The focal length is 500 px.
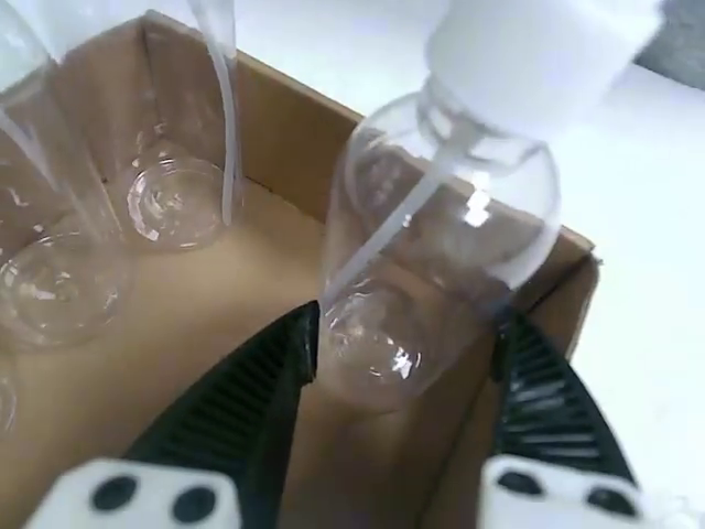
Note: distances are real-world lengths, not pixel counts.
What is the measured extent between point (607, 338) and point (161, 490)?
17.2 cm

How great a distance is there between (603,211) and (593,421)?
0.528ft

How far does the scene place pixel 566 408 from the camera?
0.094 meters

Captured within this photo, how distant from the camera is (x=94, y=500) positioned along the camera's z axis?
71 mm

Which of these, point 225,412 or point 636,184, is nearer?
point 225,412

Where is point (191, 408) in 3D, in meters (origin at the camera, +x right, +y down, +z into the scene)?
(-0.032, 0.027, 0.093)

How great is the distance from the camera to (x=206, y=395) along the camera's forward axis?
0.096 metres

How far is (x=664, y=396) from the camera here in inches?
7.15

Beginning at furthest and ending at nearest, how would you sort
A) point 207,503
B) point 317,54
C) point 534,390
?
point 317,54 > point 534,390 > point 207,503

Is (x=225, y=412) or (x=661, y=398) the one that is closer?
(x=225, y=412)

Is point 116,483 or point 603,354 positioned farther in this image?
point 603,354

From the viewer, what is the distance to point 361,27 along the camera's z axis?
0.886 ft

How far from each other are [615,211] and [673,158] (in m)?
0.058

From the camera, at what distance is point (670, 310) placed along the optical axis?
20.2cm

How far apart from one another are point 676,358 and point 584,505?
0.148 meters

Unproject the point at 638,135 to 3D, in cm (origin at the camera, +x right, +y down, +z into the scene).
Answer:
(14.3, -6.7, 25.8)

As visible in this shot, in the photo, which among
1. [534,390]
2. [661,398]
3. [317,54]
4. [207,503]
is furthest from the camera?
[317,54]

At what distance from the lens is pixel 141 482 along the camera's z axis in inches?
2.89

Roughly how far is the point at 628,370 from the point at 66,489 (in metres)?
0.182

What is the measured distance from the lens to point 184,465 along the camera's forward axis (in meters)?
0.082

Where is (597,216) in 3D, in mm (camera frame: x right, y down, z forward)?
(106, -22, 224)

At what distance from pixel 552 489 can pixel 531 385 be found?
1.14 inches

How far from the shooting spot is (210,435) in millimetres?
89
